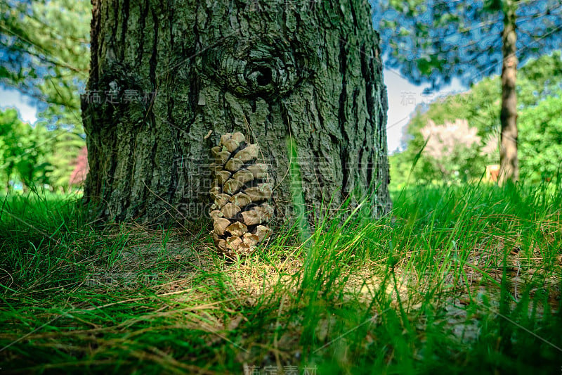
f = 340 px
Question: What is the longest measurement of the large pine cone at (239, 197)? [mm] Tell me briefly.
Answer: Taking its longest dimension, the large pine cone at (239, 197) measures about 144 millimeters.

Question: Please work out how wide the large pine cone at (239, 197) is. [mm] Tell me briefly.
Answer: Side to side, the width of the large pine cone at (239, 197) is about 68 millimeters.

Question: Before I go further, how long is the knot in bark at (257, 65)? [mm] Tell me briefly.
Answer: From one end to the other, the knot in bark at (257, 65) is roughly 146 millimeters.

